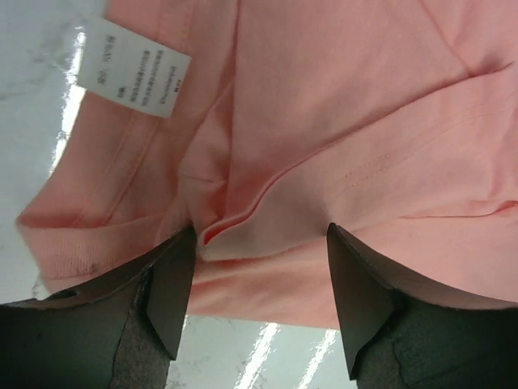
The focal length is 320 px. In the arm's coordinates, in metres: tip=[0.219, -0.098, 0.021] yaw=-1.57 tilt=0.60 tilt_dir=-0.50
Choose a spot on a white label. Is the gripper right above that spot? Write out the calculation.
White label: pixel (133, 66)
Going straight down, the gripper lands at: (259, 235)
Error right in the picture ≈ -0.046 m
Error up in the picture ≈ 0.074 m
Picture right, in the arm's axes = (cos(yaw), sin(yaw)) = (cos(-1.57), sin(-1.57)) = (0.001, -1.000)
Picture up, in the arm's axes = (-sin(yaw), cos(yaw)) = (1.000, 0.001)
Move = error right × picture right + error up × picture up = -0.046 × (0.001, -1.000) + 0.074 × (1.000, 0.001) = (0.074, 0.046) m
Goal = tip + move = (0.219, -0.098) + (0.074, 0.046) = (0.293, -0.052) m
Distance to move = √(0.074² + 0.046²) = 0.087 m
Lined up (within 0.02 m)? 0.087 ≥ 0.02, so no
